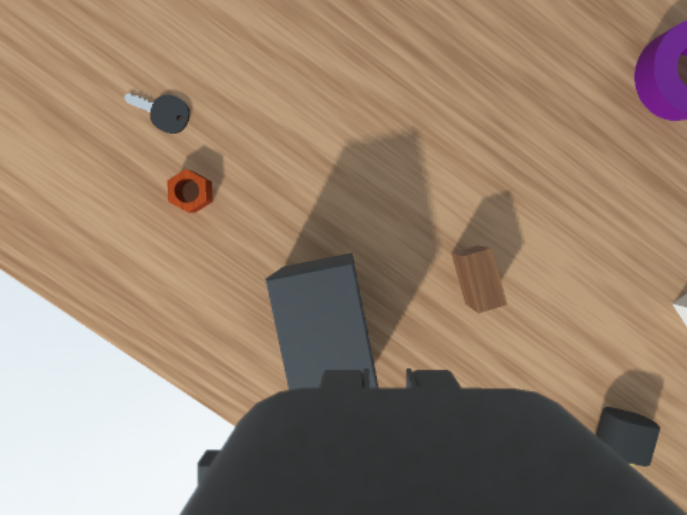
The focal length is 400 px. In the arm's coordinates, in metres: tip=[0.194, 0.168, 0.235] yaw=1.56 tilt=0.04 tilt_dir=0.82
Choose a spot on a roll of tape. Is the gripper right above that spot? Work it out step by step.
Roll of tape: at (663, 76)
Where the gripper would land: (366, 298)
Error right in the image ≈ 0.203 m
Error up in the image ≈ 0.159 m
Image right, in the arm's axes = (cos(yaw), sin(yaw)) = (cos(1.56), sin(1.56)) = (0.011, 1.000)
Image up, in the arm's axes = (-sin(yaw), cos(yaw)) = (-1.000, 0.011)
Move = error right × image right + error up × image up = 0.203 × (0.011, 1.000) + 0.159 × (-1.000, 0.011) = (-0.157, 0.205) m
Goal = tip + move = (0.194, 0.168) + (-0.157, 0.205) = (0.037, 0.373) m
Distance to move = √((-0.157)² + 0.205²) = 0.258 m
Lined up (within 0.02 m)? 0.258 ≥ 0.02, so no
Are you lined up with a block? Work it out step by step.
Block: at (320, 320)
Where the gripper would land: (366, 298)
Error right in the image ≈ -0.029 m
Error up in the image ≈ 0.000 m
Image right, in the arm's axes = (cos(yaw), sin(yaw)) = (cos(1.56), sin(1.56)) = (0.011, 1.000)
Image up, in the arm's axes = (-sin(yaw), cos(yaw)) = (-1.000, 0.011)
Move = error right × image right + error up × image up = -0.029 × (0.011, 1.000) + 0.000 × (-1.000, 0.011) = (0.000, -0.029) m
Goal = tip + move = (0.194, 0.168) + (0.000, -0.029) = (0.194, 0.139) m
Distance to move = √(0.000² + (-0.029)²) = 0.029 m
Lined up (within 0.02 m)? 0.029 ≥ 0.02, so no
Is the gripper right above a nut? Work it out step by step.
Nut: at (179, 185)
Where the gripper would land: (366, 298)
Error right in the image ≈ -0.132 m
Error up in the image ≈ 0.081 m
Image right, in the arm's axes = (cos(yaw), sin(yaw)) = (cos(1.56), sin(1.56)) = (0.011, 1.000)
Image up, in the arm's axes = (-sin(yaw), cos(yaw)) = (-1.000, 0.011)
Move = error right × image right + error up × image up = -0.132 × (0.011, 1.000) + 0.081 × (-1.000, 0.011) = (-0.082, -0.131) m
Goal = tip + move = (0.194, 0.168) + (-0.082, -0.131) = (0.112, 0.037) m
Distance to move = √((-0.082)² + (-0.131)²) = 0.155 m
Lined up (within 0.02 m)? 0.155 ≥ 0.02, so no
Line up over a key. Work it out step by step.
Key: at (164, 111)
Where the gripper would land: (366, 298)
Error right in the image ≈ -0.143 m
Error up in the image ≈ 0.132 m
Image right, in the arm's axes = (cos(yaw), sin(yaw)) = (cos(1.56), sin(1.56)) = (0.011, 1.000)
Image up, in the arm's axes = (-sin(yaw), cos(yaw)) = (-1.000, 0.011)
Move = error right × image right + error up × image up = -0.143 × (0.011, 1.000) + 0.132 × (-1.000, 0.011) = (-0.134, -0.142) m
Goal = tip + move = (0.194, 0.168) + (-0.134, -0.142) = (0.060, 0.026) m
Distance to move = √((-0.134)² + (-0.142)²) = 0.195 m
Lined up before moving (within 0.02 m)? 0.195 ≥ 0.02, so no
